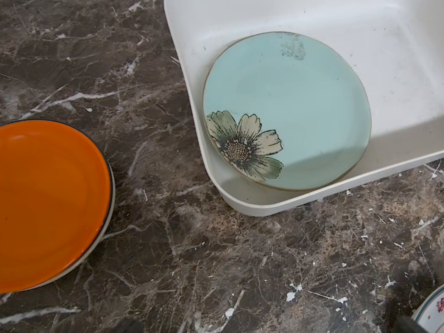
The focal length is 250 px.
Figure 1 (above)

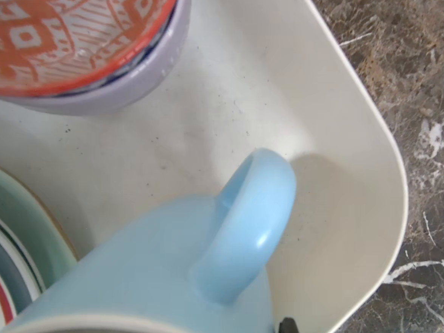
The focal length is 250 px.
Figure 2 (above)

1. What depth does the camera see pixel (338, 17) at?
Roughly 19cm from the viewpoint.
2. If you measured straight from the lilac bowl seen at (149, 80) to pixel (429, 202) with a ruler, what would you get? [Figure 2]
approx 21cm
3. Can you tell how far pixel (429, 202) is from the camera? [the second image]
Depth: 18cm.
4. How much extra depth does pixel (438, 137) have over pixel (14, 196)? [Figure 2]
Roughly 3cm.
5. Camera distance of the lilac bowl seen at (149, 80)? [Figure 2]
Estimated at 13cm.
